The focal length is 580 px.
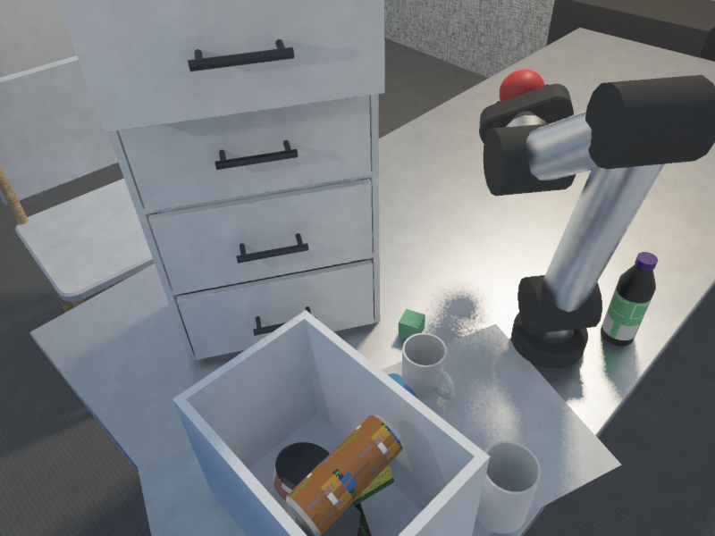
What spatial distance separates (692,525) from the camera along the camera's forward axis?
1.42 meters

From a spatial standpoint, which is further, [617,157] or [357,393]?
[357,393]

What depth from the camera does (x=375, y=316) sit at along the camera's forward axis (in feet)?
3.40

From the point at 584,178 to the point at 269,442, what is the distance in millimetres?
964

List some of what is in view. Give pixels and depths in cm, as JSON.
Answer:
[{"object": "can", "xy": [344, 474], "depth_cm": 60.6}, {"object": "mug", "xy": [510, 476], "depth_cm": 78.6}, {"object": "cube", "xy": [411, 323], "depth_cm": 99.2}, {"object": "bottle", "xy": [630, 301], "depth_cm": 92.0}]

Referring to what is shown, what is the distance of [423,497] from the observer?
2.479ft

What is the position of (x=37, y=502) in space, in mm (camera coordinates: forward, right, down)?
(1512, -834, 613)

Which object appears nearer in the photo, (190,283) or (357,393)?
(357,393)

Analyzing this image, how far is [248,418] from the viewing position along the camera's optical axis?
2.547 ft

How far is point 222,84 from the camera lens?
61.4 centimetres

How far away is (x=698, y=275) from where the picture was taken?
1109mm

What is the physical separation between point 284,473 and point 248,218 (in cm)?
35.1

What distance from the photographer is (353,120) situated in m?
0.76

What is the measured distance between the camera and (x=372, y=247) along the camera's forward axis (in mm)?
911

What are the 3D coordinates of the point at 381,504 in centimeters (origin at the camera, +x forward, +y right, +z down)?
(79.1, 3.2, 32.3)

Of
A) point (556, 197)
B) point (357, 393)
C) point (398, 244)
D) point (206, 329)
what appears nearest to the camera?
point (357, 393)

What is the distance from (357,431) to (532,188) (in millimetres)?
405

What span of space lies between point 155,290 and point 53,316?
3.664 ft
